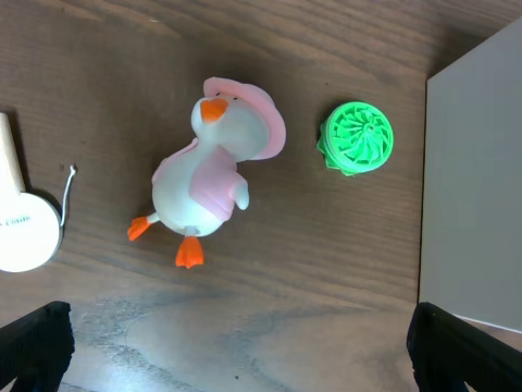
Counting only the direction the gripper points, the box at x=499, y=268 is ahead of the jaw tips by nine centimetres.
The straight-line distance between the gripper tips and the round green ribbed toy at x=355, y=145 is nineteen centimetres.
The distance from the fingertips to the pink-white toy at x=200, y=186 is twelve centimetres.
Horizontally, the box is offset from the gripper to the right.
